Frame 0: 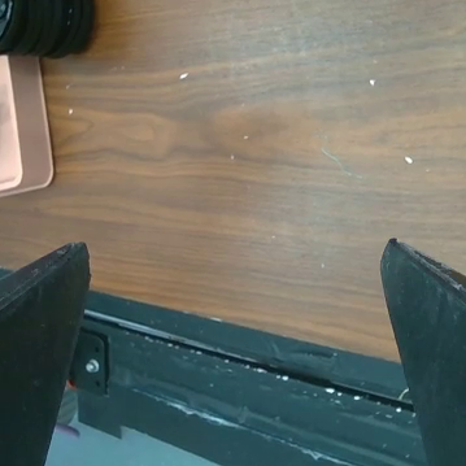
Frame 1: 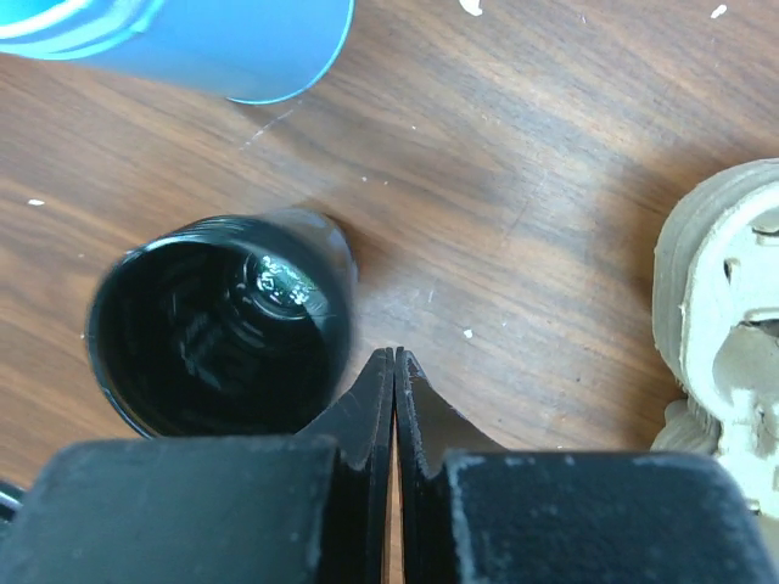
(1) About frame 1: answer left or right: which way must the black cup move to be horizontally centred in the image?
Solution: right
